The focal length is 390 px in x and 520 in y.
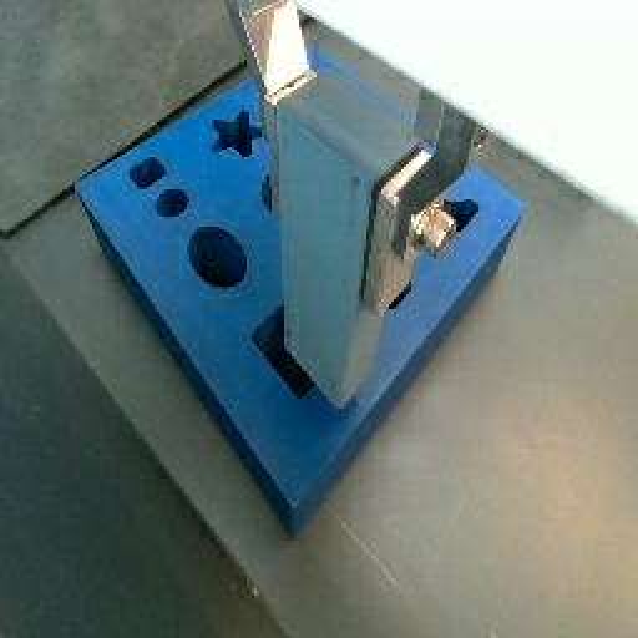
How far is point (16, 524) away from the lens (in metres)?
0.219

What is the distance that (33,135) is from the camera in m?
0.320

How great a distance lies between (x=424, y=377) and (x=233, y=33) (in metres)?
0.350

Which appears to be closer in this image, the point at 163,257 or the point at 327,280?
the point at 327,280

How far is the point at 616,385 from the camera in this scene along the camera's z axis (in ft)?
0.894

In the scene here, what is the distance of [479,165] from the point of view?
378 millimetres

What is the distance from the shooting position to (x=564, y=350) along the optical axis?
0.284 meters

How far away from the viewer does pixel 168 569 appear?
0.695 ft

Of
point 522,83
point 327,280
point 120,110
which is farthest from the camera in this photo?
point 120,110

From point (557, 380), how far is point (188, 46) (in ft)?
1.325

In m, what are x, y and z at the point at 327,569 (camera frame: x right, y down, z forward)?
(0.009, 0.103, 0.214)

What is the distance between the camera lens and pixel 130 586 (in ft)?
0.681

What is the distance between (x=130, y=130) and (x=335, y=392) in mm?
303

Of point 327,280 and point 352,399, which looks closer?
point 327,280

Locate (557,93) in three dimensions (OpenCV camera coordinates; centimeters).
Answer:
(4.1, -2.9, 6.5)

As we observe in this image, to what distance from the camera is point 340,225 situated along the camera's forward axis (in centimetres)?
12.6

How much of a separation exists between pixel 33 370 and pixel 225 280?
0.447 ft

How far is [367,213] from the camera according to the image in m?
0.115

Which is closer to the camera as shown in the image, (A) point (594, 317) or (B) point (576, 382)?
(B) point (576, 382)

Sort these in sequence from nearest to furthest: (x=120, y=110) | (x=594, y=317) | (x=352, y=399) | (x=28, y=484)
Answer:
(x=352, y=399) < (x=28, y=484) < (x=594, y=317) < (x=120, y=110)

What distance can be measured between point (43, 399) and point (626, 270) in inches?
17.67

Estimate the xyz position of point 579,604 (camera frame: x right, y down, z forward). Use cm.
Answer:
(14.6, 11.5, 21.0)

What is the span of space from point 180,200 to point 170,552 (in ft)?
0.569
